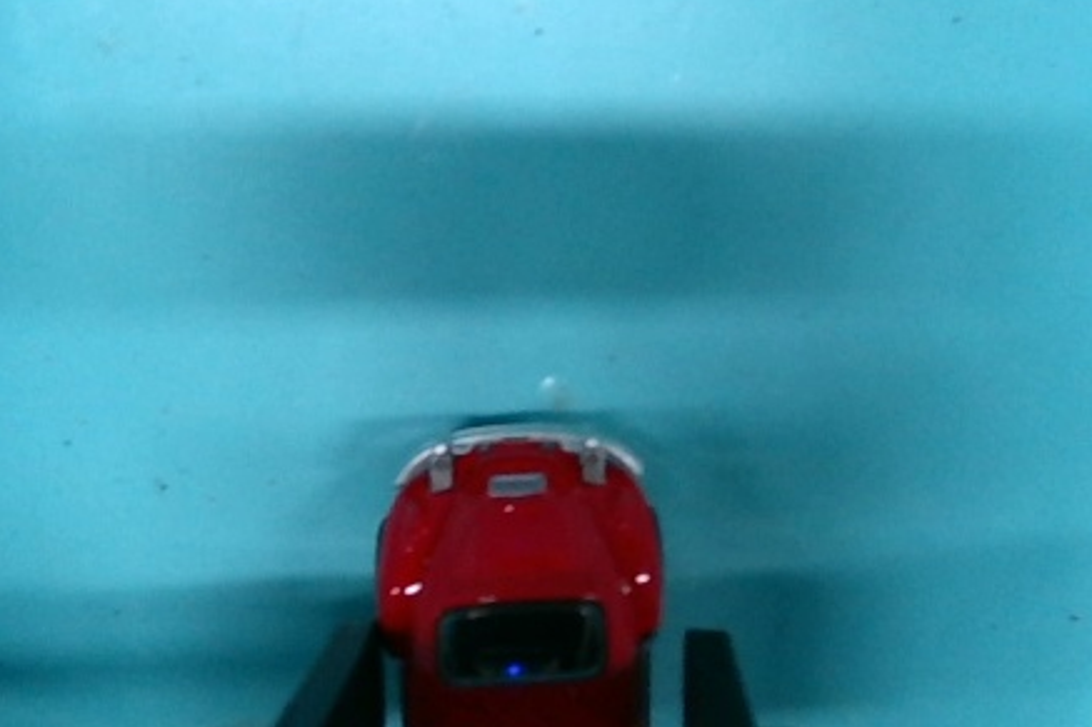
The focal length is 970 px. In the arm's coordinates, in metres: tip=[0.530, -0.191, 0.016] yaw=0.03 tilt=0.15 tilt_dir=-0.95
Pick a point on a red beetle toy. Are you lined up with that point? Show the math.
Red beetle toy: pixel (521, 545)
Spot straight below the gripper: (537, 683)
Error right in the picture ≈ -0.001 m
Error up in the picture ≈ 0.031 m
Picture right, in the arm's axes = (cos(yaw), sin(yaw)) = (cos(0.03), sin(0.03)) = (1.000, 0.030)
Picture up, in the arm's axes = (-sin(yaw), cos(yaw)) = (-0.030, 1.000)
Move = error right · picture right + error up · picture up = -0.001 · (1.000, 0.030) + 0.031 · (-0.030, 1.000) = (-0.002, 0.031) m
Goal = tip + move = (0.530, -0.191) + (-0.002, 0.031) = (0.528, -0.160) m
Distance to move = √((-0.002)² + 0.031²) = 0.031 m
Lined up (within 0.02 m)? 0.031 ≥ 0.02, so no
